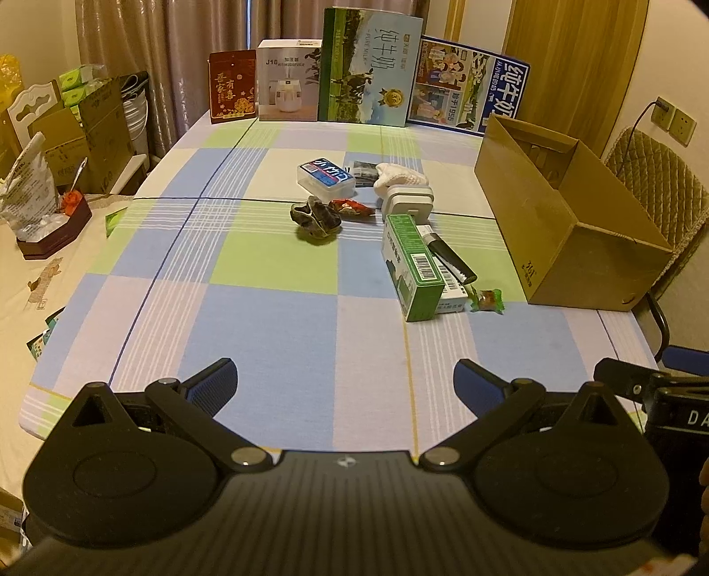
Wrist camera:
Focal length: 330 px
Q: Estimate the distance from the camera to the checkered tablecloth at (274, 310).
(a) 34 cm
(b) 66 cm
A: a
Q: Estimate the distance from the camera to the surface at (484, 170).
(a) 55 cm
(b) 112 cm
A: a
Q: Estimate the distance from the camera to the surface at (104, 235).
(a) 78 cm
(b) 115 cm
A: a
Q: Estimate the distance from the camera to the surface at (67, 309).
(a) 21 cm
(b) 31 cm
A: b
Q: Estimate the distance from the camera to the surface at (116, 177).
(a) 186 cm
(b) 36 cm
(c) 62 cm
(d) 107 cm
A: d
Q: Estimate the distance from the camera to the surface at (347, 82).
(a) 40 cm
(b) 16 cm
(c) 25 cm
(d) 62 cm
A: d
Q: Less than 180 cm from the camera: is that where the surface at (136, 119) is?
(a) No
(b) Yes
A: b
